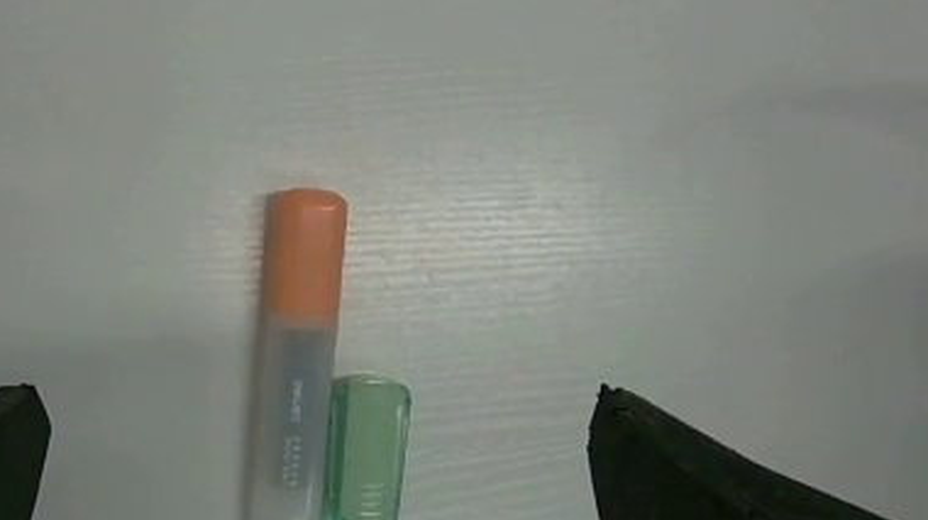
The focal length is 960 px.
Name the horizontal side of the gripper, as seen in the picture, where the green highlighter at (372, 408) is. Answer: right
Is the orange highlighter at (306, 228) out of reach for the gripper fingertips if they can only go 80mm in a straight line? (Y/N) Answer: Y.
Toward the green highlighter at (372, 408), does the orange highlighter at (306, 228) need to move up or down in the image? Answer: down
